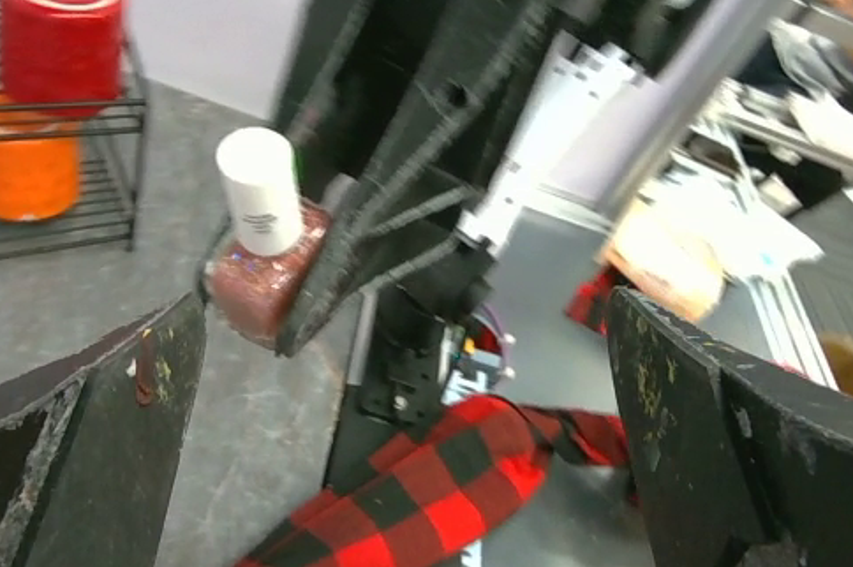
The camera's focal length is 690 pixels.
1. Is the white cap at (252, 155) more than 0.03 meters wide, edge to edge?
no
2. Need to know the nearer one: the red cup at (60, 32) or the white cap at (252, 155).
white cap
